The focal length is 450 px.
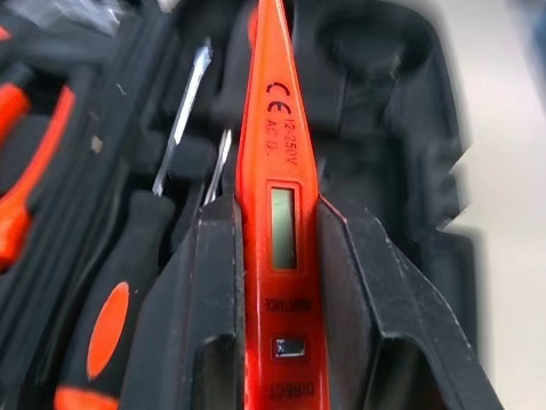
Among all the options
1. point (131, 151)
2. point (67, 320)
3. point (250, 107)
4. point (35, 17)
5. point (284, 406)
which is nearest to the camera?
point (284, 406)

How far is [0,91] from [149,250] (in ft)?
0.37

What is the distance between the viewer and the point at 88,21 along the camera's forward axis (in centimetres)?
22.4

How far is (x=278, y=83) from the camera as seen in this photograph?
10.9 cm

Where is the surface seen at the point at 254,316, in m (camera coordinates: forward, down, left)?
(0.085, 0.021, 0.004)

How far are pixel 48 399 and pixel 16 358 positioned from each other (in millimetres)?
16

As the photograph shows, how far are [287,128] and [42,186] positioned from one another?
0.378 ft

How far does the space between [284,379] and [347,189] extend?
123 millimetres

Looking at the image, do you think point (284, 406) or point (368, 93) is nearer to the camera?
point (284, 406)

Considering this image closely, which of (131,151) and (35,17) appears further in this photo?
(35,17)

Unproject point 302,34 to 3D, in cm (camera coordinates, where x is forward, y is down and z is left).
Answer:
(22.0, -8.4, -1.4)

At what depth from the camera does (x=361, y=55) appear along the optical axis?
0.728 feet

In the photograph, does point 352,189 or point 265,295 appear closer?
point 265,295

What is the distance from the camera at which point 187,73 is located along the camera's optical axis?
21.9 centimetres

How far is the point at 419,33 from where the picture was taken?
22.5cm

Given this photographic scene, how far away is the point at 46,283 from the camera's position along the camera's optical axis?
0.15 meters

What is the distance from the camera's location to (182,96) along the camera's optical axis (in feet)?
0.69

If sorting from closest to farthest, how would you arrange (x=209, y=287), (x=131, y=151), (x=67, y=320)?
(x=209, y=287)
(x=67, y=320)
(x=131, y=151)

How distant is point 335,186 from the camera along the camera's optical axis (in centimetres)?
19.8

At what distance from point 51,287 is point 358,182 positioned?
129 mm

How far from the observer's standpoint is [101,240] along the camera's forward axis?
0.539ft

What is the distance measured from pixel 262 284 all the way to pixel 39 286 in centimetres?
10.1

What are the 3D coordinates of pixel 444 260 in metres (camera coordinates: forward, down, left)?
(0.161, 0.019, -0.060)
